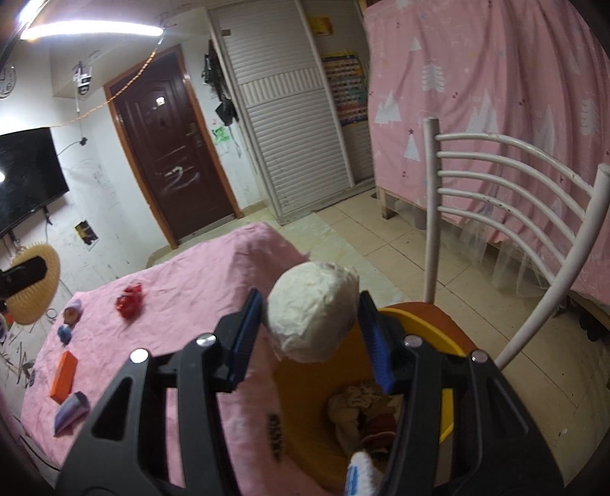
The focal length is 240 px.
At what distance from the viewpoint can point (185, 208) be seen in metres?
2.249

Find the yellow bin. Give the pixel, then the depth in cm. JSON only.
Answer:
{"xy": [423, 324], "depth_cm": 25.9}

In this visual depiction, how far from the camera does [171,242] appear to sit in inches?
89.22

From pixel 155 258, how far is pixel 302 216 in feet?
5.709

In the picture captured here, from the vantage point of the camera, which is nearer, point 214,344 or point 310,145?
point 214,344

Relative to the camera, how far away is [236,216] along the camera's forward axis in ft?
8.079

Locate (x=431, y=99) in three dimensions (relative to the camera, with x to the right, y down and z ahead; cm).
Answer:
(60.9, -70.4, 89.5)

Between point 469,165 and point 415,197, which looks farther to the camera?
point 415,197

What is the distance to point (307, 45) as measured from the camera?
141.4 cm

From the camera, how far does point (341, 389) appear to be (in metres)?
0.360

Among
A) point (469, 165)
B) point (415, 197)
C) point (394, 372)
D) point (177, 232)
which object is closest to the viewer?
point (394, 372)

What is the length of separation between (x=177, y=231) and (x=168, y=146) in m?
0.931

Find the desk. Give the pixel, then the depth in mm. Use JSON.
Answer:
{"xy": [183, 301], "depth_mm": 246}

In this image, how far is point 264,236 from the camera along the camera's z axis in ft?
1.193

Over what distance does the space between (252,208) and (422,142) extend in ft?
6.191

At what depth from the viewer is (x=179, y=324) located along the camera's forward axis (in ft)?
0.702

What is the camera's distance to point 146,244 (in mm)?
2172

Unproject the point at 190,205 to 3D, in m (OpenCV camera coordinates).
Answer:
(-1.257, -0.376, 2.257)

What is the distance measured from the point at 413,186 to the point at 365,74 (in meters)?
1.304
